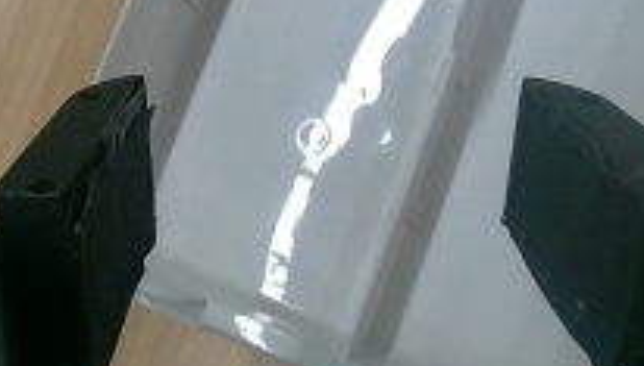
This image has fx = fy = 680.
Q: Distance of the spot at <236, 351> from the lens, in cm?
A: That's 30.4 cm.
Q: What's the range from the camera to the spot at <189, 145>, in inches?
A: The spot at <189, 145> sits about 9.6 in away.
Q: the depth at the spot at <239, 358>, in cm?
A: 30.3 cm, roughly.
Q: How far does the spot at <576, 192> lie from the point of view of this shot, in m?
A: The camera is 0.092 m from the spot at <576, 192>.
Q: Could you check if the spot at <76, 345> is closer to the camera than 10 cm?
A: yes
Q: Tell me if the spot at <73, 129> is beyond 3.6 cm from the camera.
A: yes
